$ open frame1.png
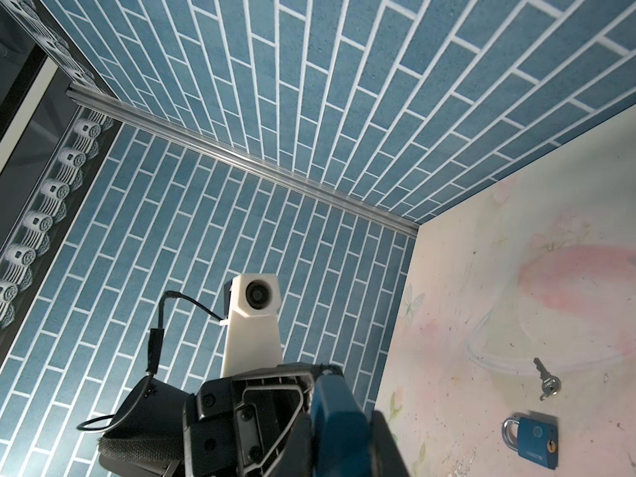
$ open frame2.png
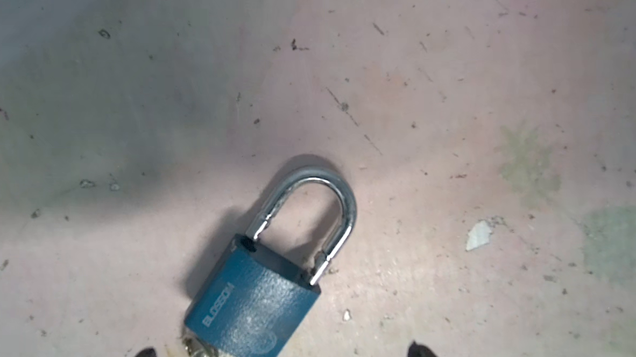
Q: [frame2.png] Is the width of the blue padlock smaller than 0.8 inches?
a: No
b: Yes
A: a
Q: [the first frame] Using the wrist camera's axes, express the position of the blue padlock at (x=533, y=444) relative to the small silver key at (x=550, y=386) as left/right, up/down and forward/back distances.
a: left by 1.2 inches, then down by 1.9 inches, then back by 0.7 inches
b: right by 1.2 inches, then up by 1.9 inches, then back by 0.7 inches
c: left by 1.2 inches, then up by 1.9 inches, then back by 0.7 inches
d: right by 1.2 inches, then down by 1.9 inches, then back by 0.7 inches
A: a
